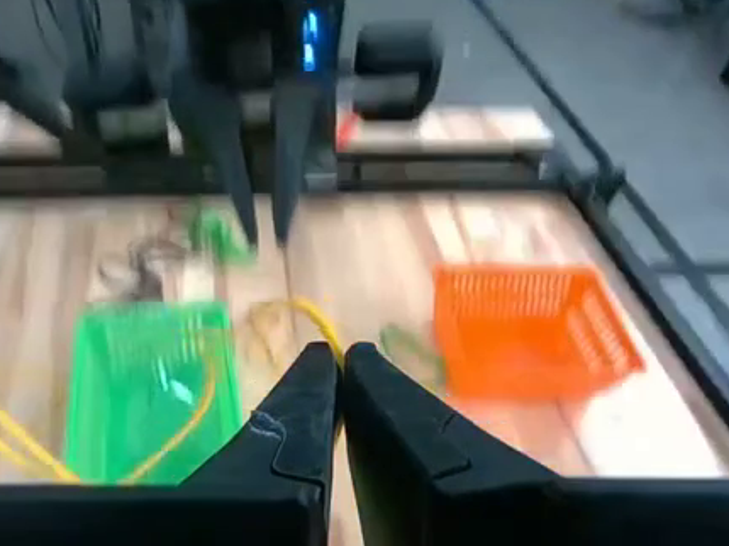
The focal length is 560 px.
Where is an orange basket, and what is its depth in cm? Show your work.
Location: (531, 334)
Opposite edges: (538, 267), (538, 399)
Size in the image = 399 - 267 = 132 px
True size ≈ 11.9 cm
Distance = focal length × true size / size in the image = 560 × 11.9 / 132 = 50.5 cm
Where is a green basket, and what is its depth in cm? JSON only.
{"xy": [151, 346], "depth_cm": 45.0}
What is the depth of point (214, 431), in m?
0.420
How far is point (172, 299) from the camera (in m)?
0.507
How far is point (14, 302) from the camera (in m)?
0.490
